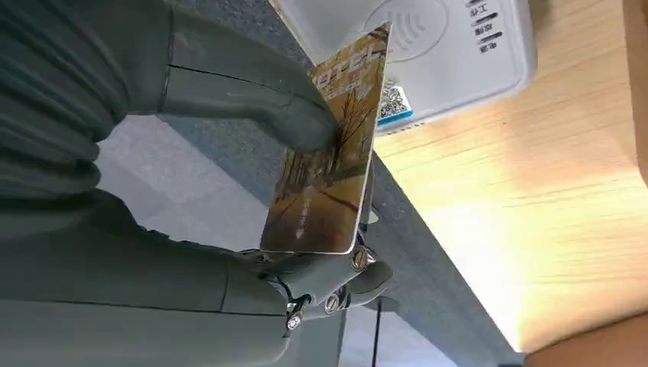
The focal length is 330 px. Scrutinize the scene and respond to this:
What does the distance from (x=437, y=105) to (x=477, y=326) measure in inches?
110.70

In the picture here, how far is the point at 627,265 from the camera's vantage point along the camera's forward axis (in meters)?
0.274

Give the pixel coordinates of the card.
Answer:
(329, 152)

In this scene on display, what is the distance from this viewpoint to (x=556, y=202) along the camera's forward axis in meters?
0.233

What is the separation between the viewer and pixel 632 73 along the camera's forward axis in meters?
0.159

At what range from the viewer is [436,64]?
0.468 ft

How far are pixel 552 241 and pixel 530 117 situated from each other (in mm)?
137

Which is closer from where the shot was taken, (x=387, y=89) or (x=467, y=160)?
(x=387, y=89)

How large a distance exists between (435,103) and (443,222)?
0.478 ft

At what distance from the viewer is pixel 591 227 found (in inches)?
9.69

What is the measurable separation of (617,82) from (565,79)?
0.023m

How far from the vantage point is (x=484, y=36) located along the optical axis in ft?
0.427

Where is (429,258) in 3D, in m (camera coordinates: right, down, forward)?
(0.577, 0.398, 1.823)

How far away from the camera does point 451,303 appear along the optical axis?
2.254 metres

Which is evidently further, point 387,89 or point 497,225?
point 497,225

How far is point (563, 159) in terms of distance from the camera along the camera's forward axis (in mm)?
204

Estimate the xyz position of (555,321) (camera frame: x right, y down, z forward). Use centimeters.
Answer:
(26.8, 15.8, 38.0)

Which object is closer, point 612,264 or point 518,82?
point 518,82
